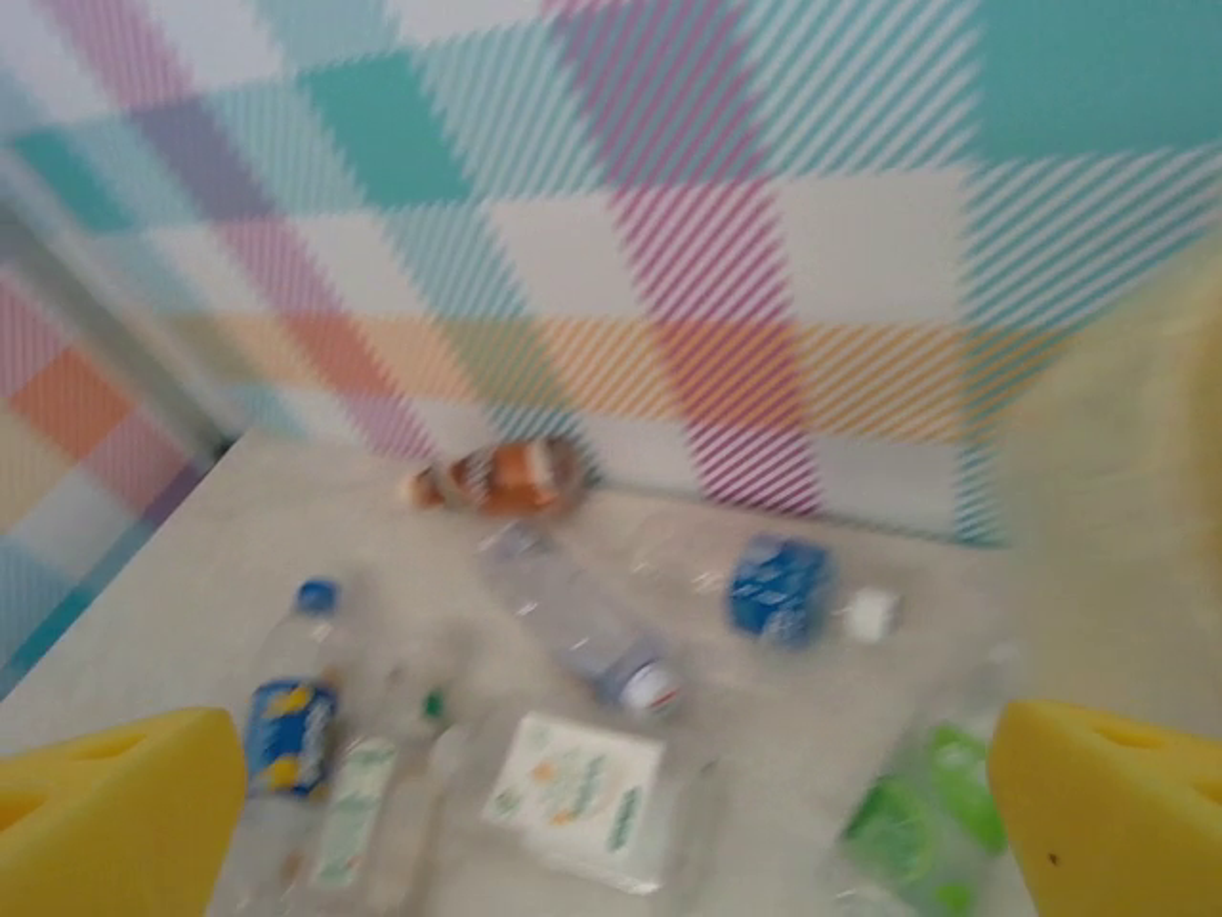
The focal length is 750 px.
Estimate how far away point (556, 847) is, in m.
0.382
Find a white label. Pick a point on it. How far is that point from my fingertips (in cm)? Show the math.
Where the fingertips would meet: pixel (614, 744), depth ≈ 9.3 cm
White label: pixel (575, 784), depth ≈ 39.7 cm
Ahead = object depth − fingertip depth = 39.7 − 9.3 = 30.4 cm
Right of the fingertips ≈ -1.6 cm
Down from the fingertips ≈ 13.7 cm
Total distance = √(ahead² + right² + down²) = √(30.4² + (-1.6)² + 13.7²) = 33.4 cm
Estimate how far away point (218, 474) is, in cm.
78.8
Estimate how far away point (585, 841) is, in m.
0.375
